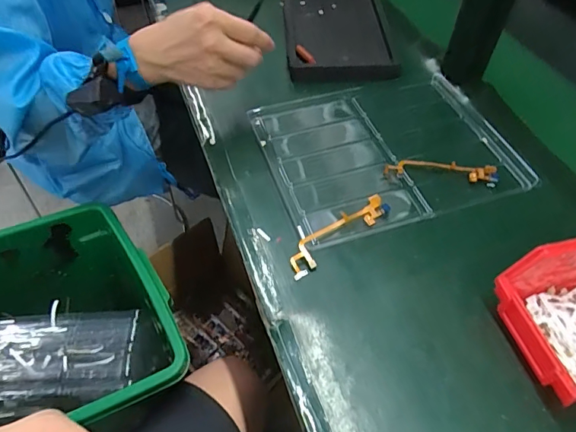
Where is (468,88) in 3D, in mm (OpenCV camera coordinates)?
(253, -178, 622)

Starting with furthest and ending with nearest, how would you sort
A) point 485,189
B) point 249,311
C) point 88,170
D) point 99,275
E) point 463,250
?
point 249,311 > point 88,170 > point 99,275 > point 485,189 > point 463,250

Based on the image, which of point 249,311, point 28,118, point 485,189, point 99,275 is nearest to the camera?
point 485,189

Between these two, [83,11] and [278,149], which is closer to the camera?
[278,149]

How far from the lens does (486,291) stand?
42.0 centimetres

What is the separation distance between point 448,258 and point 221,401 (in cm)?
31.7

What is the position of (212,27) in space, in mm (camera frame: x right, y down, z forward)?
(-81, -203, 476)

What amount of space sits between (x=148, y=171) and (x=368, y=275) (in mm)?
623

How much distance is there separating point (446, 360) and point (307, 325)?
0.12 meters

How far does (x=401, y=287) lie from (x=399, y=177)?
0.14 meters

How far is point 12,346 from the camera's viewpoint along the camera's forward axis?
1.823 feet

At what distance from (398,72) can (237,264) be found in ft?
2.03

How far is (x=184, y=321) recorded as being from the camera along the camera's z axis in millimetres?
1031

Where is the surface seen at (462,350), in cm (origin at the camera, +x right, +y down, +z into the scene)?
(15.1, 11.6, 38.5)

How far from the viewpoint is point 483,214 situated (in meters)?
0.47

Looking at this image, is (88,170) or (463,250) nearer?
(463,250)

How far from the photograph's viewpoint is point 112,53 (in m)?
0.50

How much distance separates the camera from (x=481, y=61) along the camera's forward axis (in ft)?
2.00

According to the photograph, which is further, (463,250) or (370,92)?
(370,92)

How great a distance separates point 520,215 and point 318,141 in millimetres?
237

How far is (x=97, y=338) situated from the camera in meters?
0.57

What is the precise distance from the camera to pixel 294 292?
0.41 m

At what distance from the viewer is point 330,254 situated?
0.44 m
